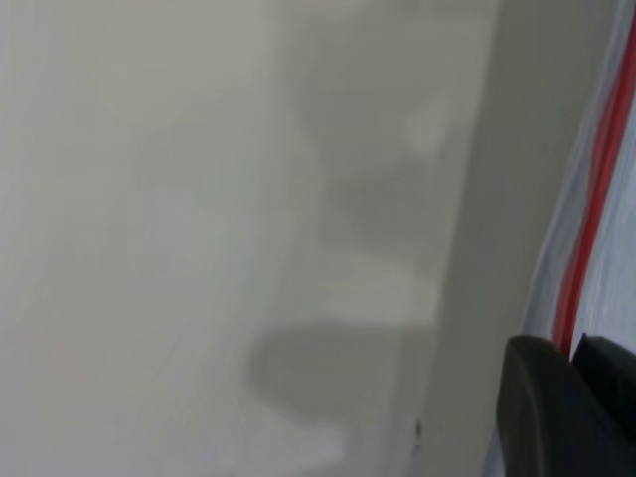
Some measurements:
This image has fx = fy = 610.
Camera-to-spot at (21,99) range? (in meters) About 0.257 m.
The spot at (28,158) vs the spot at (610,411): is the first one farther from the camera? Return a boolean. True
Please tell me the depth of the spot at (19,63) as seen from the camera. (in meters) About 0.260 m.
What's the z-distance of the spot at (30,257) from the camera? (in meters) About 0.245 m.
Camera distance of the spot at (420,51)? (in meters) About 0.260 m.
